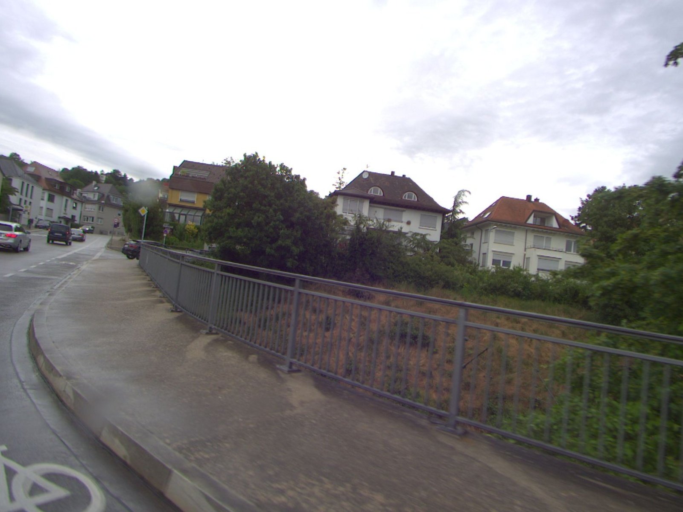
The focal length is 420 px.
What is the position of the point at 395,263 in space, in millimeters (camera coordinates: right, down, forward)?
(4466, 611, 35019)

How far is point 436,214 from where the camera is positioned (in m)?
57.3

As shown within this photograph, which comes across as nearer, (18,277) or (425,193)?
(18,277)

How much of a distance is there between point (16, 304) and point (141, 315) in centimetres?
270

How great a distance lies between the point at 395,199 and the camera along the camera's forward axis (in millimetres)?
57211

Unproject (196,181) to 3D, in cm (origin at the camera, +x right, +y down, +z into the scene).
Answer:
(-1787, -877, 5239)

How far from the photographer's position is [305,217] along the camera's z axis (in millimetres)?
28693

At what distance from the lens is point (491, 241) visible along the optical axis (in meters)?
57.9

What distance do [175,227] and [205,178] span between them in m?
7.47

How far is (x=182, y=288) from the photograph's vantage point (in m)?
8.73

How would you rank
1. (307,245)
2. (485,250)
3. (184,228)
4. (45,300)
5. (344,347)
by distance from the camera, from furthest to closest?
(485,250) → (184,228) → (307,245) → (344,347) → (45,300)

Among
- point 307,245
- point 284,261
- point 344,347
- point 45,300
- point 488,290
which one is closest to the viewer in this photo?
point 45,300

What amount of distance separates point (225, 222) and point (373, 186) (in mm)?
32356

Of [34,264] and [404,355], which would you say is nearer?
[34,264]

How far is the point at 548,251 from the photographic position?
5679cm

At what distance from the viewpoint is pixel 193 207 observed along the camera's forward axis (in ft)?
172

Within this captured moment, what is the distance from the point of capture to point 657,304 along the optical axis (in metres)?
5.00

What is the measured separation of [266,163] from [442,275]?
54.7ft

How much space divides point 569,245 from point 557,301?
99.5ft

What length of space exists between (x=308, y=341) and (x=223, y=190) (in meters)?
11.6

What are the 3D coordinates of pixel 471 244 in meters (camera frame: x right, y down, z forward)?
(19.97, -1.68, 64.23)

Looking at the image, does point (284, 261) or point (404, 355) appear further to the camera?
point (284, 261)

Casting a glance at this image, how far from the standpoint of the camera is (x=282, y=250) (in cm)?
2910
